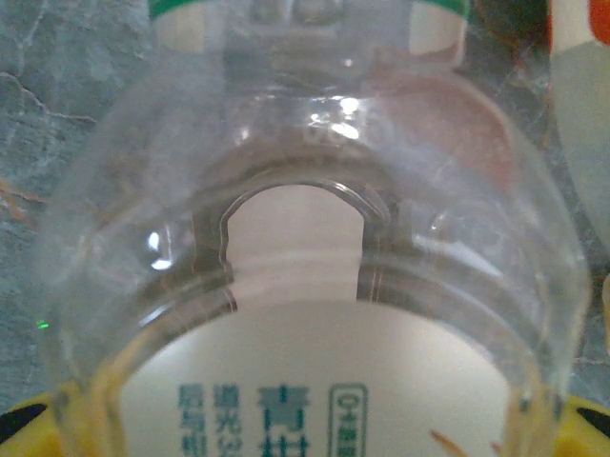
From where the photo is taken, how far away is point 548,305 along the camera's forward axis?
0.10m

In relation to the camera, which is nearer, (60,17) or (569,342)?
(60,17)

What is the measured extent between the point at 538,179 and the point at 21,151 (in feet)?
0.39

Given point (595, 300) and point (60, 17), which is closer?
point (60, 17)

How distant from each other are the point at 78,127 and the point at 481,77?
0.09 meters

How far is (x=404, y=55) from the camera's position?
8.1 cm

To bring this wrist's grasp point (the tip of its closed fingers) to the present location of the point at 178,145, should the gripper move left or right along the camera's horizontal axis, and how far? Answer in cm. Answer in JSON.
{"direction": "left", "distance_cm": 2.9}

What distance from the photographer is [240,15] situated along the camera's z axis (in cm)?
7.7

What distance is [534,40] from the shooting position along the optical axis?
0.270 feet

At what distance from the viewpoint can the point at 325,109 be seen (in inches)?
3.24

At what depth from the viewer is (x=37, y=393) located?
94 mm

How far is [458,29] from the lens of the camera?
0.08 meters

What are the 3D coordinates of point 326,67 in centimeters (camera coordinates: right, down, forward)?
(0.4, -3.4, 8.0)

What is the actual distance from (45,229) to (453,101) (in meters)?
0.10

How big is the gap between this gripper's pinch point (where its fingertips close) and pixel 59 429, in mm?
53

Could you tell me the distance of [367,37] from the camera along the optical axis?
80mm

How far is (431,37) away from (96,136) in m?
0.08

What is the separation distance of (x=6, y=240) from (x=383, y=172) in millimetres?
88

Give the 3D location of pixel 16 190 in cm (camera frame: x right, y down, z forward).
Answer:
(-6.5, -0.8, 8.2)

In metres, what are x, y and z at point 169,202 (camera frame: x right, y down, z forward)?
(-0.032, -0.005, 0.085)

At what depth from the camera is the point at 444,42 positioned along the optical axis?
0.266ft

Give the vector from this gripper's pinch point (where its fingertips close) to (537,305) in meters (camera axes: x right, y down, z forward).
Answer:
(0.061, -0.014, 0.007)
